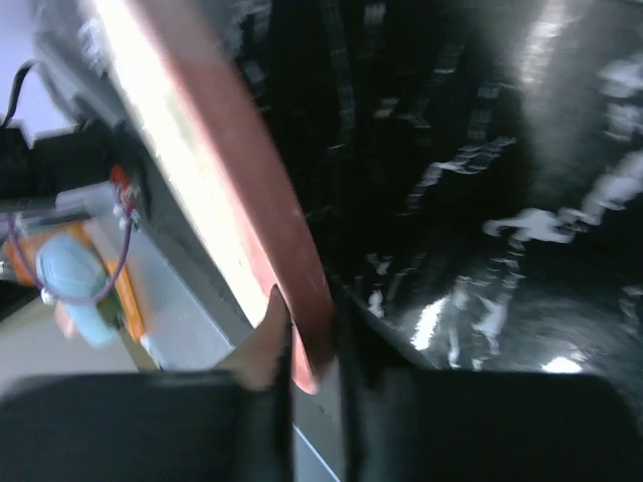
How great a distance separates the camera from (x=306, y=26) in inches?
5.99

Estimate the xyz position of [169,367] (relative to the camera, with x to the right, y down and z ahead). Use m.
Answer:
(-0.265, 0.207, 0.664)

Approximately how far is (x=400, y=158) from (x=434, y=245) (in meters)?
0.034

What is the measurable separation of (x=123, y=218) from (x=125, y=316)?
30.8cm

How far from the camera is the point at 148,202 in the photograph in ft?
1.291

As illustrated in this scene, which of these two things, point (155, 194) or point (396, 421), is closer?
point (396, 421)

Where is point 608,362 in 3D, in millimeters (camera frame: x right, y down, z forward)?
(80, 33, 110)

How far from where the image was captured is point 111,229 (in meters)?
0.626

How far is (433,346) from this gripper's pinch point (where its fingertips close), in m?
0.053

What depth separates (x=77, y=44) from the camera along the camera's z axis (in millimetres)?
409

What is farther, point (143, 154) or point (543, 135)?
point (143, 154)

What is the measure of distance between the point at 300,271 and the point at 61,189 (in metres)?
0.394

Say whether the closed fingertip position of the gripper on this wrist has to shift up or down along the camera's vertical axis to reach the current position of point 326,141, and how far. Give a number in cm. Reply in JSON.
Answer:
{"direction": "up", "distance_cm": 6.4}

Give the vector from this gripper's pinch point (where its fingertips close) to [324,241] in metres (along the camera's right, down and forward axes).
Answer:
(0.001, -0.021, 0.046)

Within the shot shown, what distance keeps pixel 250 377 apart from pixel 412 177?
9.6cm

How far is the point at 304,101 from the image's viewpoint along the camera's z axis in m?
0.169

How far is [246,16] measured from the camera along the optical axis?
0.178 m

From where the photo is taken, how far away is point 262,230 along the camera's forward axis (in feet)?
0.314

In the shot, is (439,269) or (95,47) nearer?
(439,269)

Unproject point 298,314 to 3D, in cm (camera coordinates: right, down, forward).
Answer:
(-0.7, 1.9, 10.6)

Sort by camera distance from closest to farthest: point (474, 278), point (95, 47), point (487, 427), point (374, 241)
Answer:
point (487, 427), point (474, 278), point (374, 241), point (95, 47)

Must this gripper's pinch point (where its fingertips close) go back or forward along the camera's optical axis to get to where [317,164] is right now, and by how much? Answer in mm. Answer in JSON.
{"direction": "forward", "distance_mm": 28}

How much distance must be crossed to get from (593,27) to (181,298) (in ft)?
1.399

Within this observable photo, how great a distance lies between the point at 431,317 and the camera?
0.157 meters

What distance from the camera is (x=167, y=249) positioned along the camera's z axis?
40.0 cm

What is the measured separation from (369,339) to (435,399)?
0.061 meters

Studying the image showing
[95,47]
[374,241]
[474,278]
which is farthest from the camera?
[95,47]
